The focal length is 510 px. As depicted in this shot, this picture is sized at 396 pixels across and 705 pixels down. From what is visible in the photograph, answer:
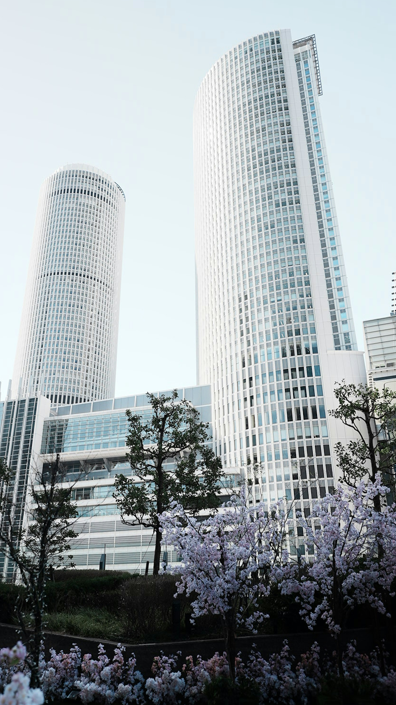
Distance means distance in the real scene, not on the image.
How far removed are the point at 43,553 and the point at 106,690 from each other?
3.57 meters

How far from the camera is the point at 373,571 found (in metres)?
13.4

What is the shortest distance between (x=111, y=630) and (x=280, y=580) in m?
5.18

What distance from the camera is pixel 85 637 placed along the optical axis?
13.9 m

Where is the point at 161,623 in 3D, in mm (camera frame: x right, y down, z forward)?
(-1130, 8524, 15499)

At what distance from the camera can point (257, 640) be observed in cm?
1377

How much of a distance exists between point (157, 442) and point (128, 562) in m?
53.3

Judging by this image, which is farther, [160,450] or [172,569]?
[160,450]

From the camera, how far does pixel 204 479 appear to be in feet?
102

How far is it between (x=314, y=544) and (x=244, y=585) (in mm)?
2914

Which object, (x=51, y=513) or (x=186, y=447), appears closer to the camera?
(x=51, y=513)

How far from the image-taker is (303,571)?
50.8ft

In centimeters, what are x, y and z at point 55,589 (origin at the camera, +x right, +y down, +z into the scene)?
(-524, 880, 1839)

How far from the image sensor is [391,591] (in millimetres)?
16573

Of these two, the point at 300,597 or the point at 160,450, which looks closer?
the point at 300,597

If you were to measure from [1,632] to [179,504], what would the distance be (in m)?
6.21

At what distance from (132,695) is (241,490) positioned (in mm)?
6721

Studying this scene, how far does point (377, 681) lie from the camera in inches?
454

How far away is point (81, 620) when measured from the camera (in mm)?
15081

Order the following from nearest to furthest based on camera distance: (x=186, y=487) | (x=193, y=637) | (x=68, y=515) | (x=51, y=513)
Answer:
(x=51, y=513) → (x=193, y=637) → (x=68, y=515) → (x=186, y=487)

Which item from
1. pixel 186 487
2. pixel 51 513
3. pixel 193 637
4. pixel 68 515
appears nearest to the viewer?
pixel 51 513

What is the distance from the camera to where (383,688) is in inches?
445

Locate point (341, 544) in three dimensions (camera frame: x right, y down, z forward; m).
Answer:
(4.04, 5.45, 14.10)
